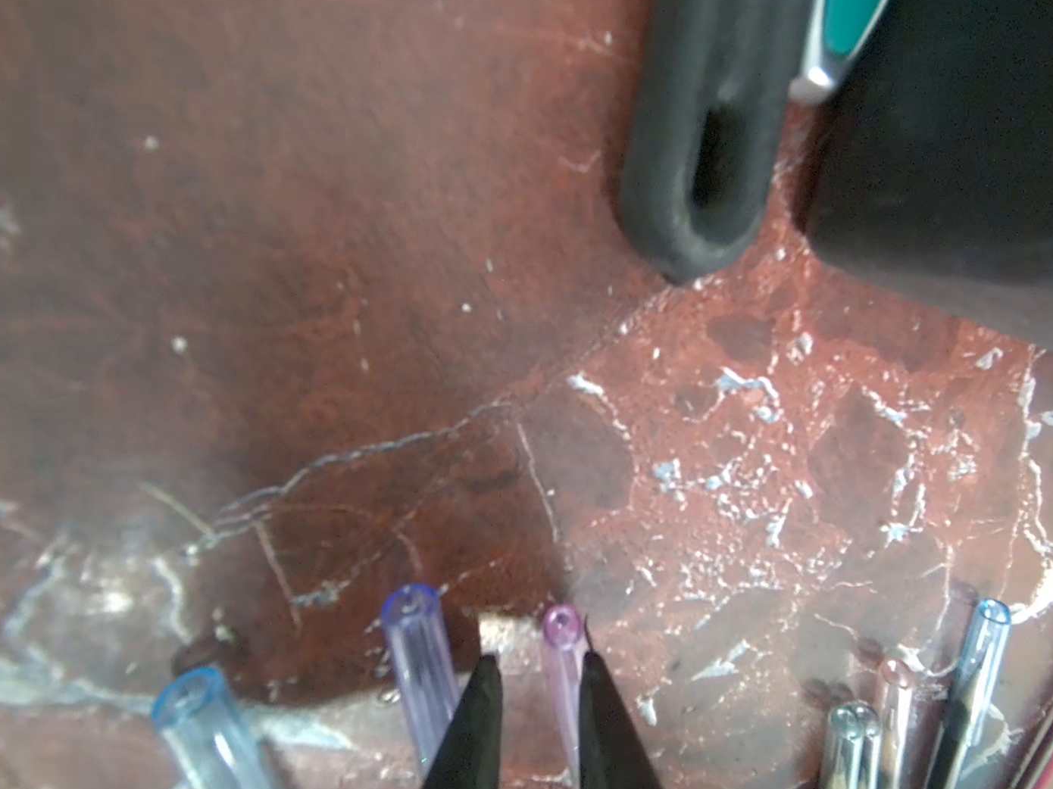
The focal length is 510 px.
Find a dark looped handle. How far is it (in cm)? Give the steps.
Location: (733, 1)
Edge pixels: (640, 85), (784, 115)
Span in pixels = √((784 − 640)² + (115 − 85)²) = 147 px
Actual span ≈ 2.2 cm
Depth = focal length × actual span ÷ span in pixels = 510 × 2.2 ÷ 147 = 7.6 cm
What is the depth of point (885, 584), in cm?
14.4
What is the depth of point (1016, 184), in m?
0.07
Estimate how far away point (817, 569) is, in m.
0.13
